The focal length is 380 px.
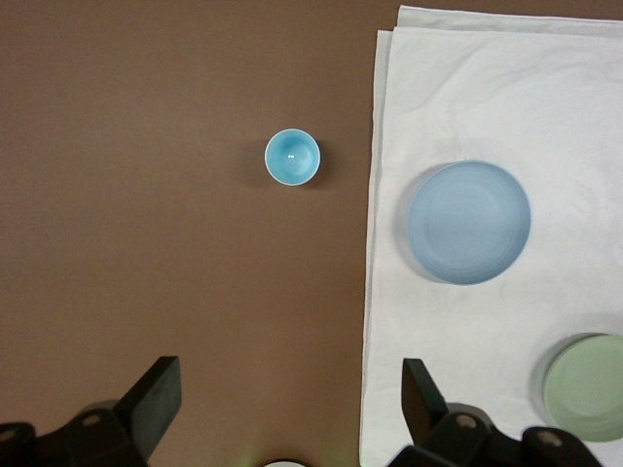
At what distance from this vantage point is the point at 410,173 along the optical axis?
0.600m

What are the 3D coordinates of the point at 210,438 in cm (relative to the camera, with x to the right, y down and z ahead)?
(-18.8, 36.4, 67.9)

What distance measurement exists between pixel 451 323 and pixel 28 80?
0.783m

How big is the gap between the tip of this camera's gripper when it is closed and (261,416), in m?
0.576

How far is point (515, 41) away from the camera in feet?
1.865

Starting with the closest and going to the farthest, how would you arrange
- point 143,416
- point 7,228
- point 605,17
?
point 143,416 < point 605,17 < point 7,228

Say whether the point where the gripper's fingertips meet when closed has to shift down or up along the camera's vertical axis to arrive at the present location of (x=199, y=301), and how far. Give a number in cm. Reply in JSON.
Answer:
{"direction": "down", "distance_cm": 4.5}

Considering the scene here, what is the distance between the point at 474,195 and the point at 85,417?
0.601 metres

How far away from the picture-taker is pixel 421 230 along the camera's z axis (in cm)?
60.8

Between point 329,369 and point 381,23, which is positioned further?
point 329,369

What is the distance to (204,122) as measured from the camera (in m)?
0.591

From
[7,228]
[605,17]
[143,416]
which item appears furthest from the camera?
[7,228]

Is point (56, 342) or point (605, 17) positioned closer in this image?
point (605, 17)

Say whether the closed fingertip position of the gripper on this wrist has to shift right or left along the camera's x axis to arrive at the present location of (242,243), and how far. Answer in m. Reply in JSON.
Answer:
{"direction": "left", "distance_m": 0.108}

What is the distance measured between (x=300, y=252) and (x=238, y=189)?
0.469 feet

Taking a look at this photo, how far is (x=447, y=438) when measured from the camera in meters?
0.102

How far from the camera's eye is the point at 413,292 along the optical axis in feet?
2.076

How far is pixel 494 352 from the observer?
65.0 centimetres

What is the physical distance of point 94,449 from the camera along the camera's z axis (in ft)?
0.299

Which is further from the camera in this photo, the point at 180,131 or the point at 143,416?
the point at 180,131

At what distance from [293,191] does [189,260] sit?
0.208 m

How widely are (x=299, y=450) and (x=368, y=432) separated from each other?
0.429 feet

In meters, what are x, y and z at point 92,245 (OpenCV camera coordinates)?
(-0.368, 0.013, 0.622)

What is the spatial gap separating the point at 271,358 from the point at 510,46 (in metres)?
0.631

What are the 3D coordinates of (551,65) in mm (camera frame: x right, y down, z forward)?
(364, -264, 574)

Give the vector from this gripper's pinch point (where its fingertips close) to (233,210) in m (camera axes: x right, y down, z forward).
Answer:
(-0.122, -0.106, 0.450)

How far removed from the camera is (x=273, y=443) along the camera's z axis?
680 mm
